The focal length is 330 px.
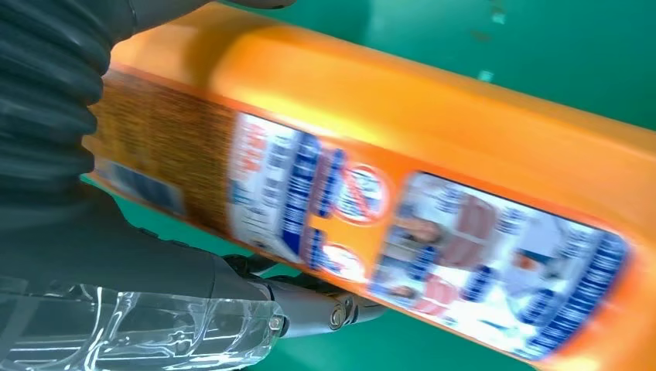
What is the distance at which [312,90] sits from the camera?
0.091m

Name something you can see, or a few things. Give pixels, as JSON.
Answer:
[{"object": "orange bottle", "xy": [433, 154]}, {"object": "printed label", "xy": [495, 270]}]
